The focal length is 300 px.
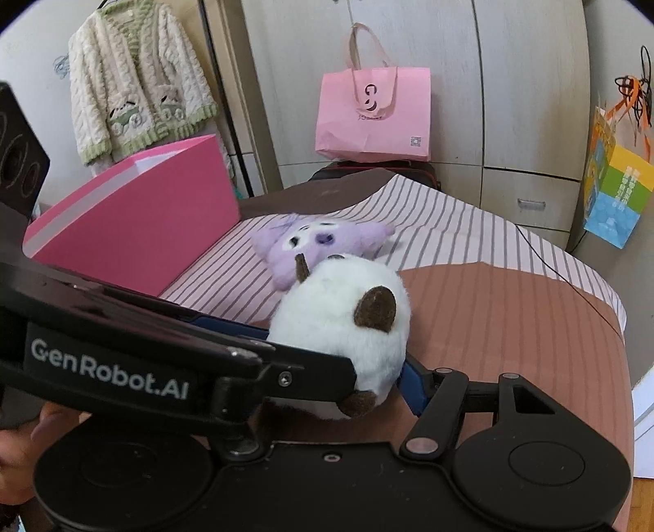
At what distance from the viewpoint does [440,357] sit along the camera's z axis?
0.17 m

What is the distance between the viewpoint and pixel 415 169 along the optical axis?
0.76 m

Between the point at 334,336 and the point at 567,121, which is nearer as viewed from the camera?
the point at 334,336

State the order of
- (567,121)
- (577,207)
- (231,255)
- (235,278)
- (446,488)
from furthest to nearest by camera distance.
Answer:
(577,207) → (567,121) → (231,255) → (235,278) → (446,488)

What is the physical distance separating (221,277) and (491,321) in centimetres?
22.6

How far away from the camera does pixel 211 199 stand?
0.30m

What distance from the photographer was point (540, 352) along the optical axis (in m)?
0.16

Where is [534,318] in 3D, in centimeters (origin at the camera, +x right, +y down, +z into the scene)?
(14.3, 2.1, 18.0)

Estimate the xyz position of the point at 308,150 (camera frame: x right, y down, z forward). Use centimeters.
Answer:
(-7.5, -46.8, 95.4)

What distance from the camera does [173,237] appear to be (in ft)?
0.87

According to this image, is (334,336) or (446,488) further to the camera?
(334,336)

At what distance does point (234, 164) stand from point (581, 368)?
1.38 meters

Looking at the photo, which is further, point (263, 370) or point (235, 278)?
point (235, 278)

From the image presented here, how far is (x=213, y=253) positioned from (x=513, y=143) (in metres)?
0.86

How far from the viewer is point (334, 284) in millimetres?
115

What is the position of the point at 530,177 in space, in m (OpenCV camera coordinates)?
(0.610, -0.341, 0.743)

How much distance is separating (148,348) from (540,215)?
1.07 metres

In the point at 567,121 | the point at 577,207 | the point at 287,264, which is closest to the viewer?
the point at 287,264

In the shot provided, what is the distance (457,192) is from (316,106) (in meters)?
0.52

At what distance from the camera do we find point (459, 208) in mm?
329

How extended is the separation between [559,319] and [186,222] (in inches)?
13.28

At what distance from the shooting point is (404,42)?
0.62 metres

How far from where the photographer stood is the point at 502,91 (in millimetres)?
613
